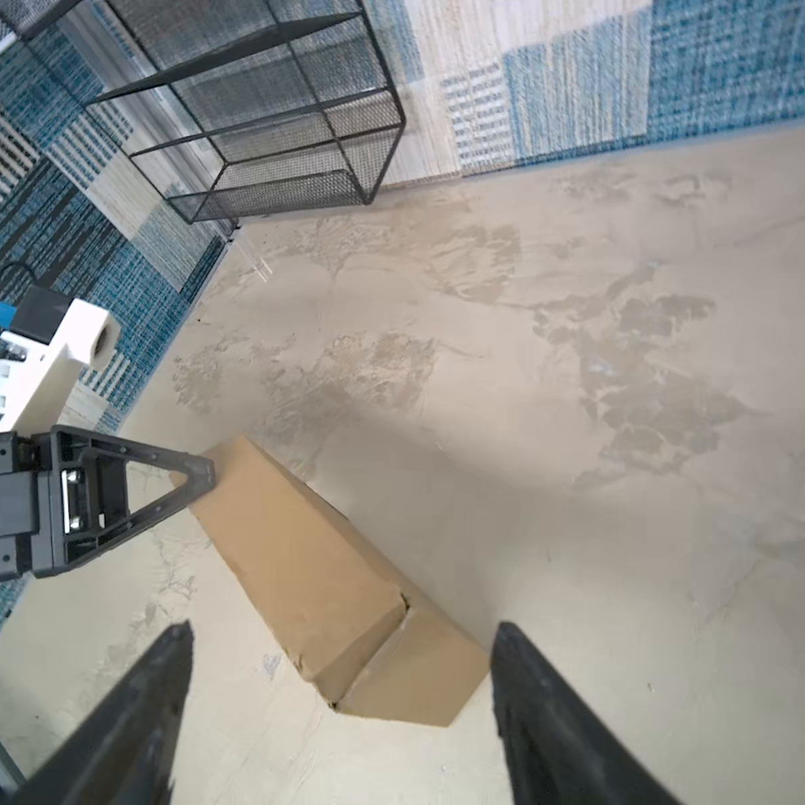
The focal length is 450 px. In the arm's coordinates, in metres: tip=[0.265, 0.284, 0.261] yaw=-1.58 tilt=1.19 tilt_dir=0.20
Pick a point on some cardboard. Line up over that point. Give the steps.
Cardboard: pixel (389, 661)
Where the gripper would land: (526, 733)
Error right in the image ≈ -0.029 m
Error up in the image ≈ 0.018 m
Image right, in the arm's axes = (cos(yaw), sin(yaw)) = (cos(-1.58), sin(-1.58)) = (-0.009, -1.000)
Image up, in the arm's axes = (-sin(yaw), cos(yaw)) = (1.000, -0.009)
Move = error right · image right + error up · image up = -0.029 · (-0.009, -1.000) + 0.018 · (1.000, -0.009) = (0.018, 0.029) m
New position = tip + move = (0.265, 0.284) + (0.018, 0.029) = (0.283, 0.313) m
Length of the move = √(0.018² + 0.029²) = 0.034 m
Lined up before the move (within 0.02 m)? 0.034 ≥ 0.02, so no
